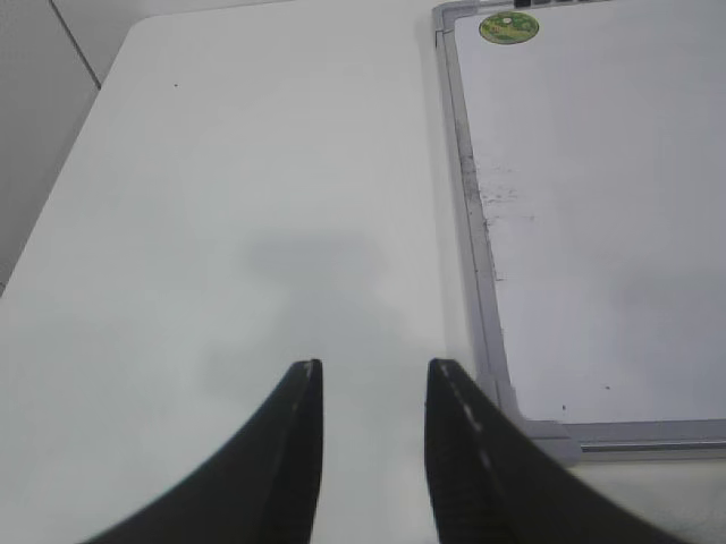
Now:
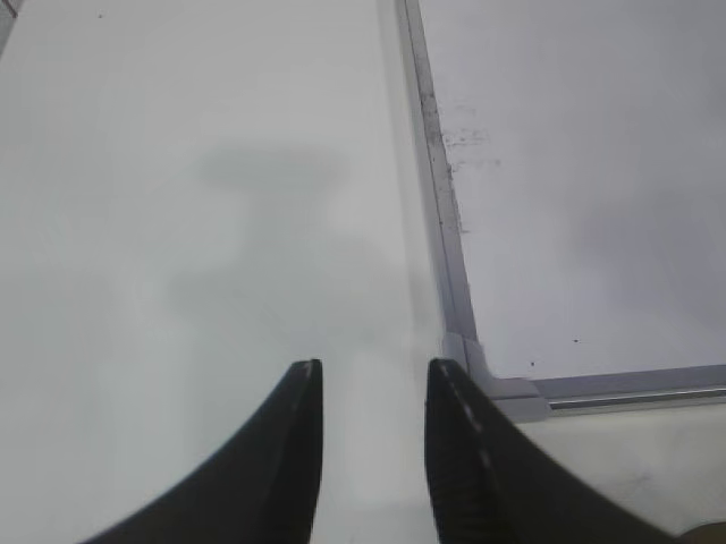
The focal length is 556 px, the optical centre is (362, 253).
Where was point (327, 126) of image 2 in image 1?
[372, 181]
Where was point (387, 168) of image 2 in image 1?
[426, 220]
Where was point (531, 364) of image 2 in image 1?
[563, 408]
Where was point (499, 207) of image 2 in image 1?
[533, 259]
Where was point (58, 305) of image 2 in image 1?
[117, 332]
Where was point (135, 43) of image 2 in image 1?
[204, 107]
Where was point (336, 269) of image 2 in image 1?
[375, 309]
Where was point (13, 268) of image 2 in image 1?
[80, 297]
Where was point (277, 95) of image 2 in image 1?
[327, 154]
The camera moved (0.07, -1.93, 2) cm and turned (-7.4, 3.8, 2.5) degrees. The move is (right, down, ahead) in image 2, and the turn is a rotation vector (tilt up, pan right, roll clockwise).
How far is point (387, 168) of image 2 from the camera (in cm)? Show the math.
Same point in image 1: (426, 220)
Lens distortion: small
Corrected for the turn = (426, 220) rotated by (7.4, -3.8, -2.5) degrees = (386, 145)
Disparity in y = 145 - 168 = -23 px
Pixels from centre = 145 - 253 = -108 px
Depth = (focal length * move down - pixels from centre * move ahead) / disparity = (556 * (-1.93) - (-108) * 2) / (-23) = (-1073.08 - (-216)) / (-23) = -857.08 / (-23) = 37.3 cm
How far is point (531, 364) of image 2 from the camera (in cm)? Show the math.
Same point in image 1: (563, 408)
Lens distortion: small
Corrected for the turn = (563, 408) rotated by (7.4, -3.8, -2.5) degrees = (522, 323)
Disparity in y = 323 - 364 = -41 px
Pixels from centre = 323 - 253 = 70 px
Depth = (focal length * move down - pixels from centre * move ahead) / disparity = (556 * (-1.93) - 70 * 2) / (-41) = (-1073.08 - 140) / (-41) = -1213.08 / (-41) = 29.6 cm
